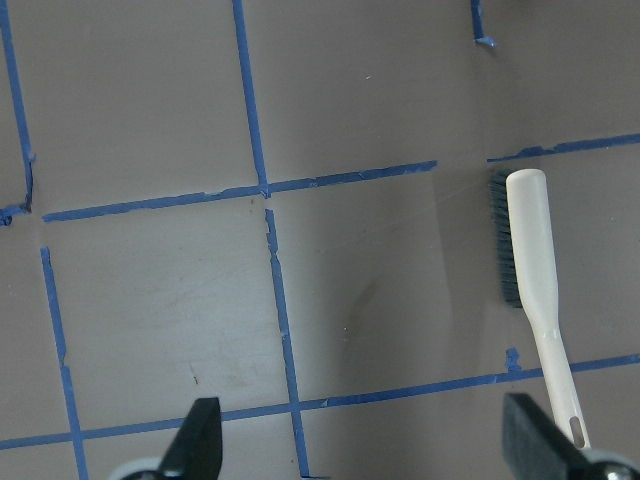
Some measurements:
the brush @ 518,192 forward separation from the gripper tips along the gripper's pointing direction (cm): 29
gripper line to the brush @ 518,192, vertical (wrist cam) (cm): 7 up
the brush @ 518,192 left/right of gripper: right
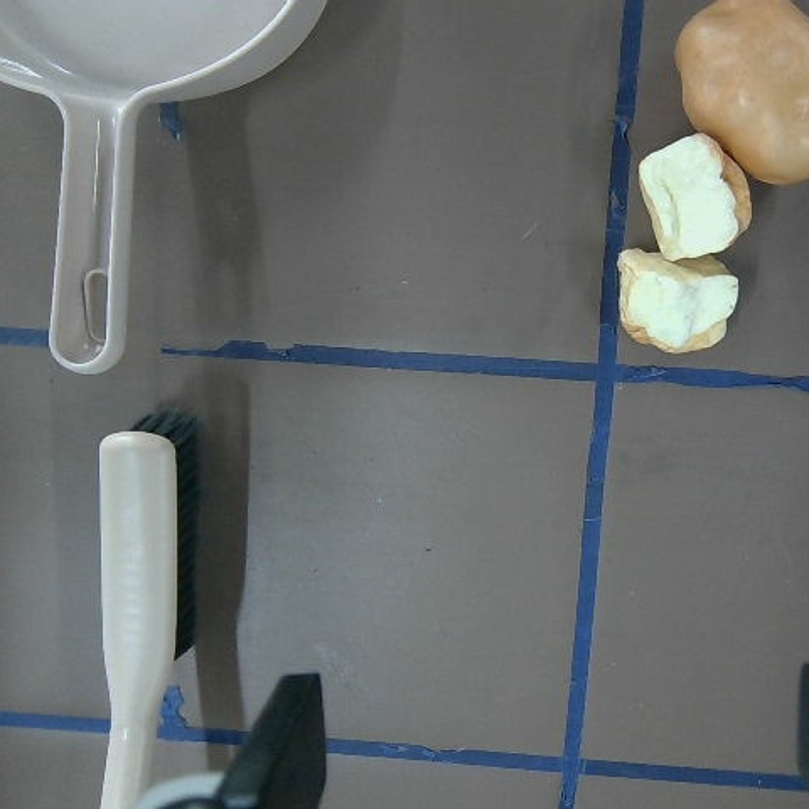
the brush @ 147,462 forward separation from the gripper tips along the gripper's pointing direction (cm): 24
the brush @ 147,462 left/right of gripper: left
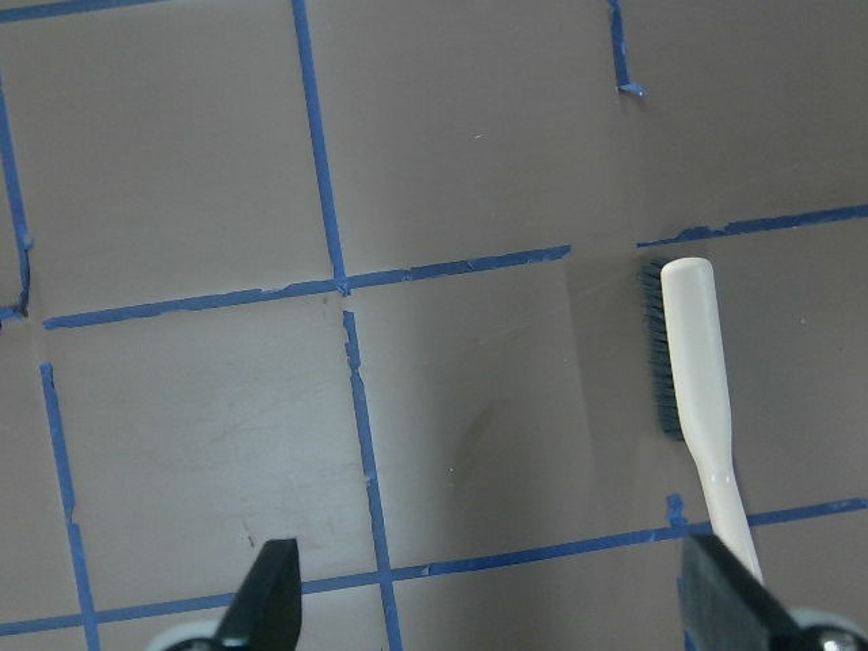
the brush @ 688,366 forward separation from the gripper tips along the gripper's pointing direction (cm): 30
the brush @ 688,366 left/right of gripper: right
